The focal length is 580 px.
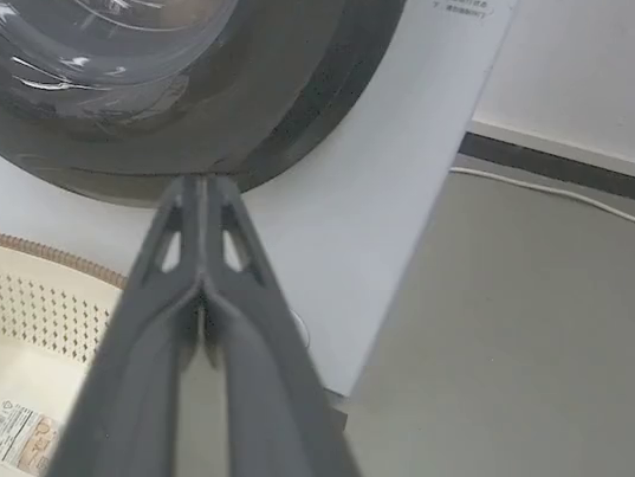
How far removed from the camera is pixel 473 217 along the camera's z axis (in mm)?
936

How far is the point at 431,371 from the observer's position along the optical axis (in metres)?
0.730

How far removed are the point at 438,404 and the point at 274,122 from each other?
0.441 m

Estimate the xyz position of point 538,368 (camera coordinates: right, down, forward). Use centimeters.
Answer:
(24.9, 14.8, 76.3)

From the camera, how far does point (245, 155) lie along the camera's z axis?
398 mm

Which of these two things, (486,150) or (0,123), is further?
(486,150)

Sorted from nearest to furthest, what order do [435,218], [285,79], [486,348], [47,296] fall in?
1. [285,79]
2. [47,296]
3. [486,348]
4. [435,218]

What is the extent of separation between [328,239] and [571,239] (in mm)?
565

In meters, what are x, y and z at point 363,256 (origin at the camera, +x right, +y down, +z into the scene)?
(0.035, 0.014, 0.503)

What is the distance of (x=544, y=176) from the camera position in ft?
3.365

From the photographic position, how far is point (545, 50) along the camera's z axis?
2.931ft

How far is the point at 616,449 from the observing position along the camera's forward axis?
2.328 ft

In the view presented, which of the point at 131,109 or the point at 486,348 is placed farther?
the point at 486,348

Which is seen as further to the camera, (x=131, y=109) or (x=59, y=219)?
(x=59, y=219)

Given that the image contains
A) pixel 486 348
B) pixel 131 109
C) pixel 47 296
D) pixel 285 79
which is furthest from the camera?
pixel 486 348

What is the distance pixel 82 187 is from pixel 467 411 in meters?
0.483

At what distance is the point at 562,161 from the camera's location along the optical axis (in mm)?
1000

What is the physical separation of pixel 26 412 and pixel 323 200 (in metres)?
0.382

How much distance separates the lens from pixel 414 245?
0.480m

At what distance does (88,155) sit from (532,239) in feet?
2.254

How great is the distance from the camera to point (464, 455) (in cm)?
66.5

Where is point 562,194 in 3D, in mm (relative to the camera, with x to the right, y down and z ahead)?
(376, -73, 1006)

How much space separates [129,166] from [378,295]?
24.0 cm
